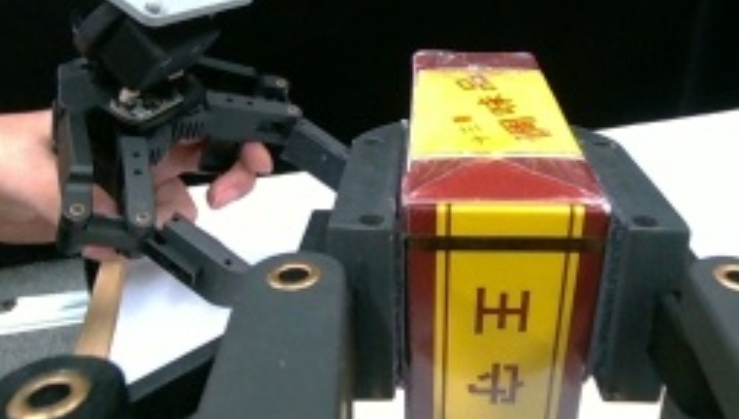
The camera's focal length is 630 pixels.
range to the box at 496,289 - 0.083 meters.
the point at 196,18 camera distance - 0.269 meters.
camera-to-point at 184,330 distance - 0.347 meters.
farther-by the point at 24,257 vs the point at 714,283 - 1.407 meters.
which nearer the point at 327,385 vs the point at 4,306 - The point at 327,385.
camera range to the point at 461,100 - 0.119 meters.
